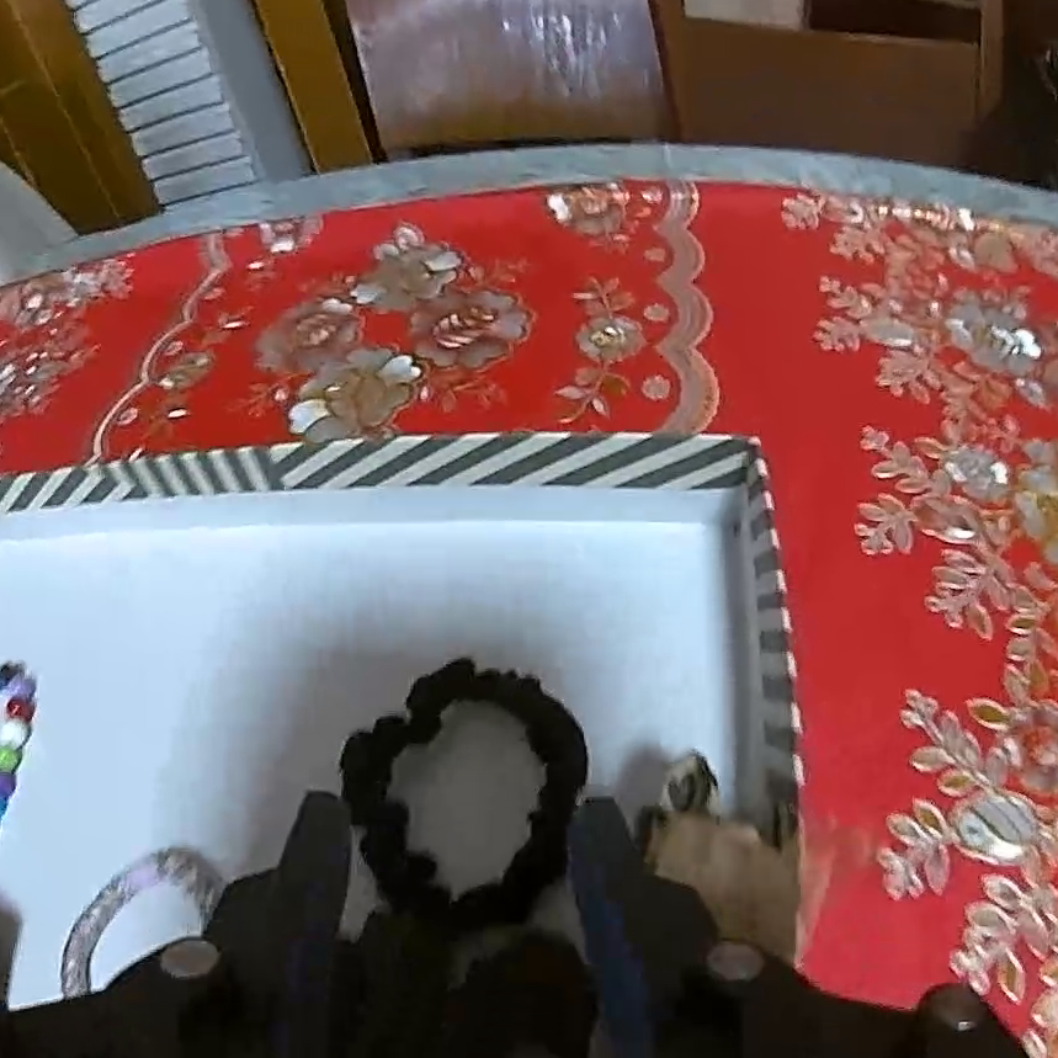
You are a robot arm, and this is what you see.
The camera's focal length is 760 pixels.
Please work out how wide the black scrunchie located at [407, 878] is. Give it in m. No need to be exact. I'd estimate 0.06 m.
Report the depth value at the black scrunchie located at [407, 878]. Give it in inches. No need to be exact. Close to 7 in.
